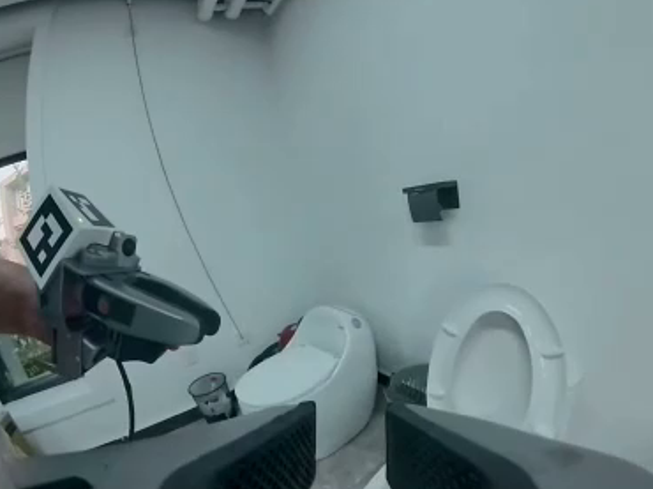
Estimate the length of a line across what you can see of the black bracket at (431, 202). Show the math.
Physical span ≈ 18.8 cm
Opposite edges: (409, 206), (458, 198)
Span in the image = √((458 − 409)² + (206 − 198)²) = 50 px
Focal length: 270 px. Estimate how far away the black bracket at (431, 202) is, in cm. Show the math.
Distance = focal length × physical span / span in the image = 270 × 18.8 / 50 = 101.5 cm
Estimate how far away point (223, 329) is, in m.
1.608
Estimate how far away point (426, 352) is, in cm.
128.5
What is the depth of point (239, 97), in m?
1.501
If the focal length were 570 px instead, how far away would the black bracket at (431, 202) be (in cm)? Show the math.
Distance = focal length × physical span / span in the image = 570 × 18.8 / 50 = 214.3 cm
